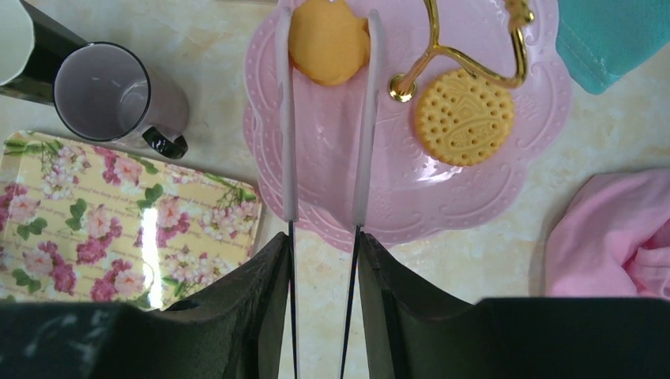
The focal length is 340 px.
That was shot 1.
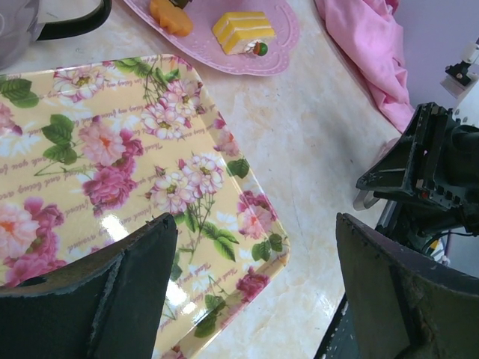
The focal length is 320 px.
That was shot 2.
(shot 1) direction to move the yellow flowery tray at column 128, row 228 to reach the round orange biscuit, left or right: right
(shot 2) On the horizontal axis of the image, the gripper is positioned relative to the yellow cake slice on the right.
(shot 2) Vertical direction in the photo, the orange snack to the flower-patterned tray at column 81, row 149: down.
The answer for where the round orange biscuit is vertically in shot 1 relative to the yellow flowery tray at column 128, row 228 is up.
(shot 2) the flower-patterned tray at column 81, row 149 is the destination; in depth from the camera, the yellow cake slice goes closer
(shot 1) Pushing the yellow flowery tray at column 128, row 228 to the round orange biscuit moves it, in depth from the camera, closer
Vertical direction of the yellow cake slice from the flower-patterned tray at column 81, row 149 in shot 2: up
